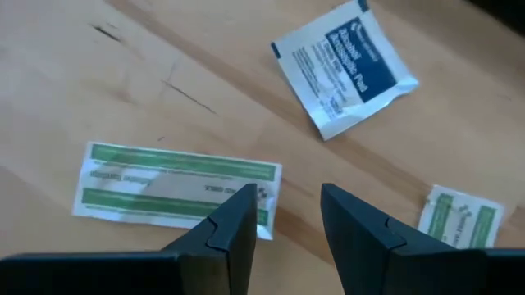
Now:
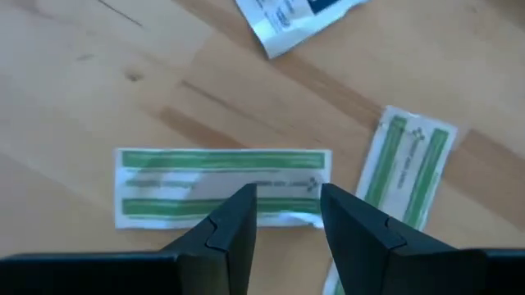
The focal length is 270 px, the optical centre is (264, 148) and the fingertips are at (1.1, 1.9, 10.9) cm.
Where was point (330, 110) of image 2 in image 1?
[381, 187]
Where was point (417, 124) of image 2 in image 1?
[464, 202]
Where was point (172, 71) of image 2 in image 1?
[236, 149]
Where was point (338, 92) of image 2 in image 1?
[387, 171]
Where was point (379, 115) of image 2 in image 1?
[426, 194]
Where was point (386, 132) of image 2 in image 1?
[434, 208]
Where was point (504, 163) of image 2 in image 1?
out of view
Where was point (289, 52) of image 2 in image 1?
[341, 135]
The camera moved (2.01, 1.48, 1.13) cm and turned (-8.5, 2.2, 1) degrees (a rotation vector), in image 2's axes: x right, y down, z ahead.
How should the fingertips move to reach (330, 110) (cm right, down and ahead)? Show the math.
In image 1: (381, 187)
Lens distortion: small
Without the rotation = (381, 187) rotated by (8.5, -2.2, -1) degrees = (368, 144)
Parallax in x = 368 - 330 = 38 px
Pixels from centre = 368 - 264 = 104 px
Depth = (focal length * move right - pixels from centre * move ahead) / parallax = (270 * 2.01 - 104 * 1.13) / 38 = (542.7 - 117.52) / 38 = 425.18 / 38 = 11.2 cm
Right of the camera = (x - centre x) * depth / focal length = (330 - 264) * 11.2 / 270 = 2.7 cm
Down from the camera = (y - centre y) * depth / focal length = (110 - 148) * 11.2 / 270 = -1.6 cm
From the fingertips = (right, down, depth) - fingertips = (2.7, -1.6, 11.2) - (1.1, 1.9, 10.9) = (1.6, -3.5, 0.3) cm
Between the fingers? no
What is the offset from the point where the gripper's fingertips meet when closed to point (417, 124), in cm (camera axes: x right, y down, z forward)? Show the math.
In image 1: (464, 202)
Lens distortion: small
Without the rotation = (464, 202) rotated by (8.5, -2.2, -1) degrees = (446, 157)
Parallax in y = 157 - 124 = 33 px
Pixels from centre = 157 - 148 = 9 px
Depth = (focal length * move down - pixels from centre * move ahead) / parallax = (270 * 1.48 - 9 * 1.13) / 33 = (399.6 - 10.17) / 33 = 389.43 / 33 = 11.8 cm
Right of the camera = (x - centre x) * depth / focal length = (417 - 264) * 11.8 / 270 = 6.7 cm
Down from the camera = (y - centre y) * depth / focal length = (124 - 148) * 11.8 / 270 = -1.0 cm
From the fingertips = (right, down, depth) - fingertips = (6.7, -1.0, 11.8) - (1.1, 1.9, 10.9) = (5.6, -2.9, 0.9) cm
Between the fingers? no
